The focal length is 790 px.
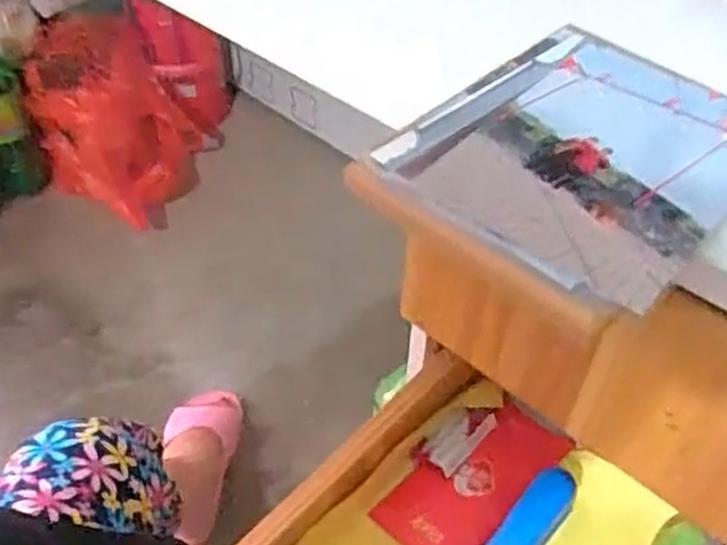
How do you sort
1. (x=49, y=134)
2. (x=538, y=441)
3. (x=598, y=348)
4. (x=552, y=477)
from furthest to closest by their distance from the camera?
1. (x=49, y=134)
2. (x=538, y=441)
3. (x=552, y=477)
4. (x=598, y=348)

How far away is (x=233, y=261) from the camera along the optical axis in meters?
1.473

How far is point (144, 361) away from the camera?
4.101 ft

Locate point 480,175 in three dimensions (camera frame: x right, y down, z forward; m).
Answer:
(0.059, -0.049, 0.395)

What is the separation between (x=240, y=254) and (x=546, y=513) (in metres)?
1.001

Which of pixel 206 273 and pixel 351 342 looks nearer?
pixel 351 342

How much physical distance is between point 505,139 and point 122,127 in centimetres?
112.7

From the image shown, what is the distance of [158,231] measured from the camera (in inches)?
59.12

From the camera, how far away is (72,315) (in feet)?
4.332

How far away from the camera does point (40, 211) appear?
1.457 metres

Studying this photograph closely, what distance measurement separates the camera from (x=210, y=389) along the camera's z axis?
1.227m

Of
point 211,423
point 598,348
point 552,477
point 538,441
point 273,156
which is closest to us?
point 598,348

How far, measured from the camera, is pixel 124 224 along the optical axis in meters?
1.478

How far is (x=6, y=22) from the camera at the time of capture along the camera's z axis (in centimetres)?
144.1

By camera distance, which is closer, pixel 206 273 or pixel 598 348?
pixel 598 348

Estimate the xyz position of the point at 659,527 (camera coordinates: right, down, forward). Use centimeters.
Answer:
(23.1, 19.9, 60.2)

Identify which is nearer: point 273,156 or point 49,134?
point 49,134

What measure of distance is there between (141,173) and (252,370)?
1.510ft

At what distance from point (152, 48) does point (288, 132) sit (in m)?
0.332

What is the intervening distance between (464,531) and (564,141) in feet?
1.069

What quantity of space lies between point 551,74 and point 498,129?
6.0cm

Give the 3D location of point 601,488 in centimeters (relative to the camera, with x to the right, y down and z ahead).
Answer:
(19.4, 17.6, 63.2)

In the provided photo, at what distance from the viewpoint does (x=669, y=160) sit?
40.7cm
